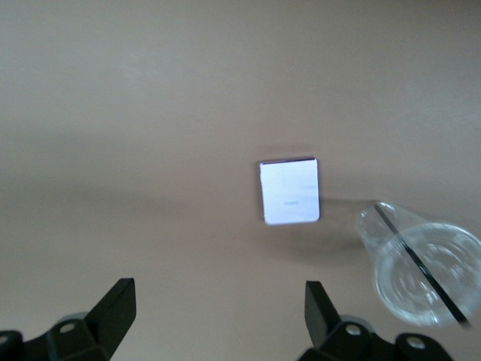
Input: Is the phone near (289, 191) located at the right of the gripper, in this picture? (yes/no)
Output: Yes
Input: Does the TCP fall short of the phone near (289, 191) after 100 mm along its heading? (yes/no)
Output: Yes
